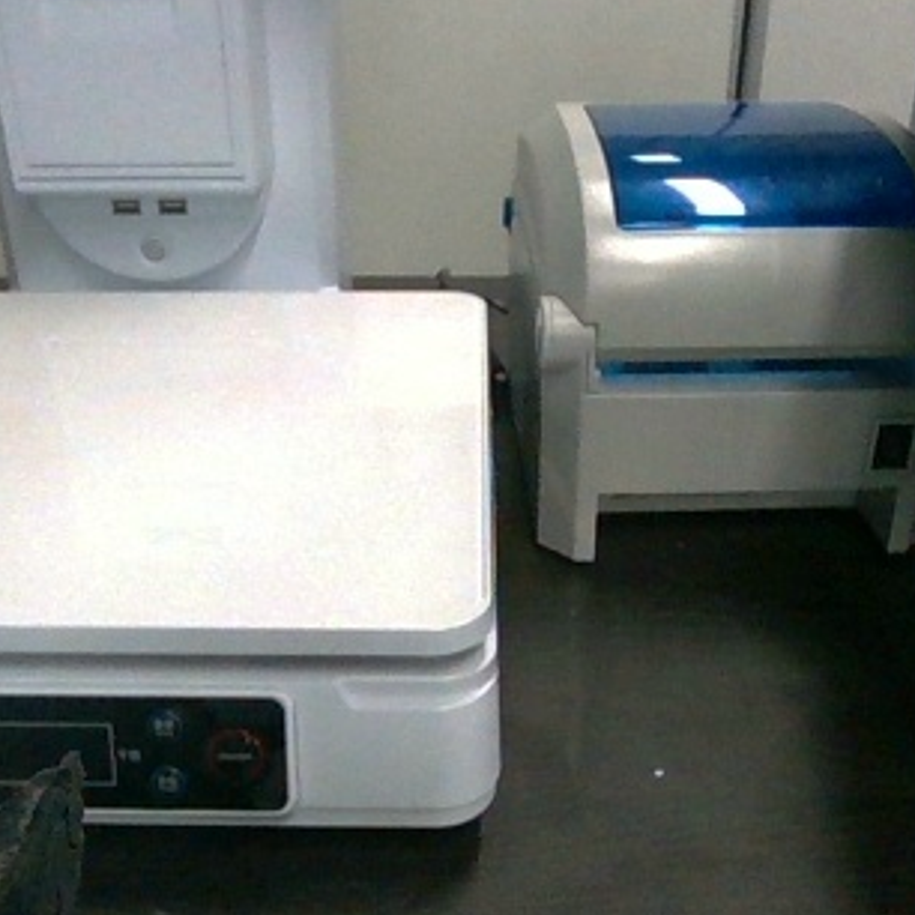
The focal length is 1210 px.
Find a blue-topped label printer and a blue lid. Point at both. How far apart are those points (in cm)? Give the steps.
Blue-topped label printer: pixel (737, 276), depth ≈ 47.8 cm
Blue lid: pixel (650, 142), depth ≈ 50.4 cm
Gap in the image plane ≈ 6.8 cm
Depth gap = 50.4 - 47.8 = 2.6 cm
Total distance = √(gap in the image plane² + depth gap²) = √(6.8² + 2.6²) = 7.3 cm
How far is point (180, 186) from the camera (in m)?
0.60
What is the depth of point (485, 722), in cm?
36.9
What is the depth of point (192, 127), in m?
0.59
